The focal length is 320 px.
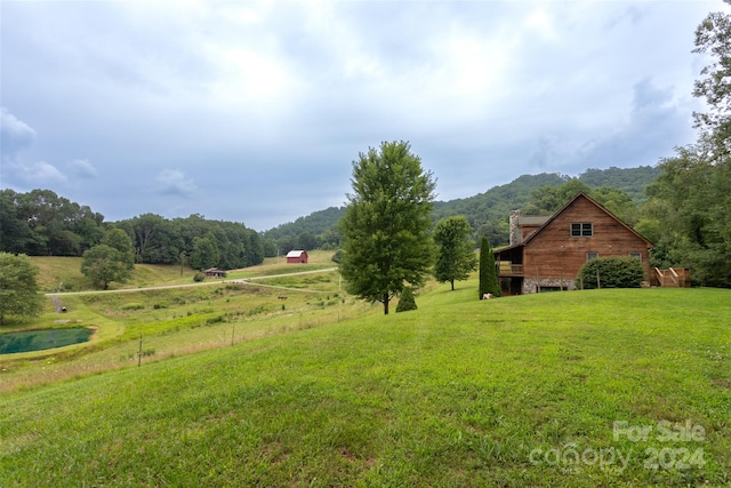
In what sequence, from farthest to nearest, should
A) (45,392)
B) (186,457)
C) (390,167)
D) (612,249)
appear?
(612,249) > (390,167) > (45,392) > (186,457)

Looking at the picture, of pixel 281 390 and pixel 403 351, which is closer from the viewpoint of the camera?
pixel 281 390

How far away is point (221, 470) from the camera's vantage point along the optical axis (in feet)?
11.5

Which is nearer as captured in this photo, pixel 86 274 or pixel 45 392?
pixel 45 392

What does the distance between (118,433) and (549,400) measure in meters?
6.13

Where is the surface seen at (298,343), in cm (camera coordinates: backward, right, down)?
(-866, -182, 270)

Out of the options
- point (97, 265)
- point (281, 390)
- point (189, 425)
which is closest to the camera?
point (189, 425)

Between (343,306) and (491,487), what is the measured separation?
32.8m

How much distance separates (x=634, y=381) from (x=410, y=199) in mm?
13214

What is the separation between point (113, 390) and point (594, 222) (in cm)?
2780

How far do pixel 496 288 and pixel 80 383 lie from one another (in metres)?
21.5

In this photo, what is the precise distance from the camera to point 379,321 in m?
11.8

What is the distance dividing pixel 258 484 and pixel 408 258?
14283 millimetres

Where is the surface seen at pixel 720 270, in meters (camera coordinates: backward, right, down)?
(-21.62, 24.06, 1.78)

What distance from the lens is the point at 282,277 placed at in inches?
2859

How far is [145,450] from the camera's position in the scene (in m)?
3.94

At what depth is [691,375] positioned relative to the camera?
532cm

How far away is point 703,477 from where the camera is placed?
10.4 feet

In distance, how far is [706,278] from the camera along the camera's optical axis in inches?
876

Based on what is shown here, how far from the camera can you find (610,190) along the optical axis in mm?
77375

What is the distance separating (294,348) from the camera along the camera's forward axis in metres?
8.14

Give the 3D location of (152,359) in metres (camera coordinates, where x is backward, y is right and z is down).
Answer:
(-14.15, -9.46, 5.12)

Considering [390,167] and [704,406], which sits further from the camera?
[390,167]
